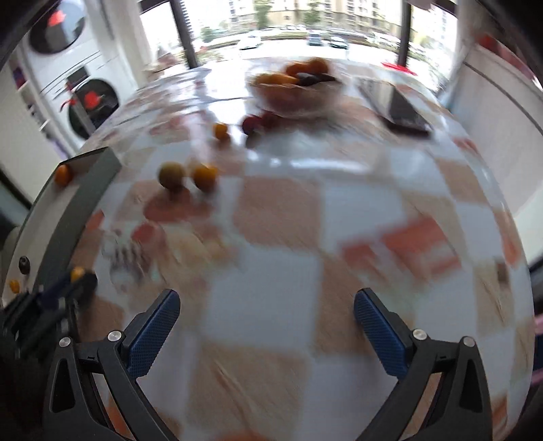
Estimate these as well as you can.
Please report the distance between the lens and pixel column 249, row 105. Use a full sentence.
The estimated depth of pixel column 249, row 105 from the camera is 9.7 in.
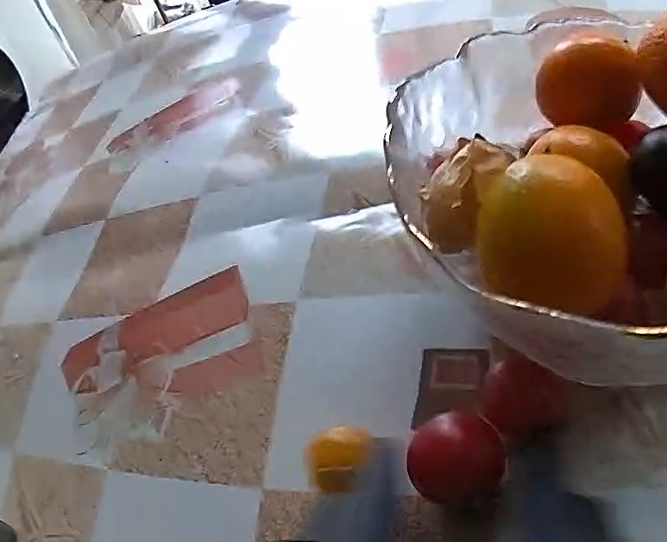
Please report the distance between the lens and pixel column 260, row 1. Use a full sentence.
The estimated depth of pixel column 260, row 1 from the camera is 15.9 in.
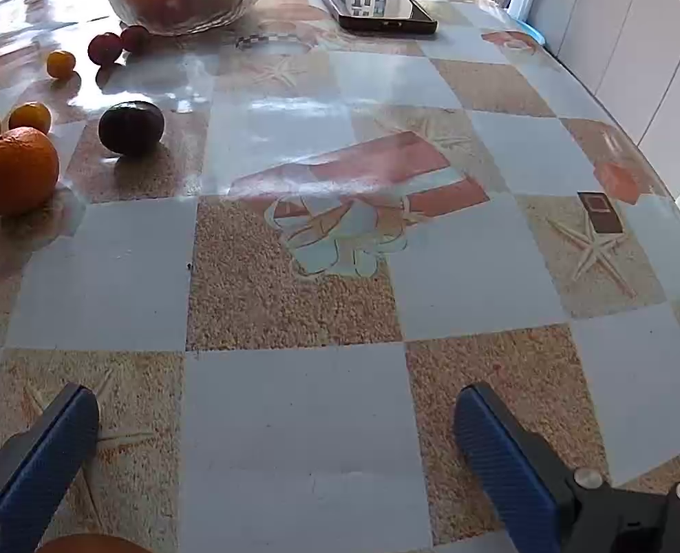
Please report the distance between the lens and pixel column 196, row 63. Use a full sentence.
The estimated depth of pixel column 196, row 63 from the camera is 8.4 in.
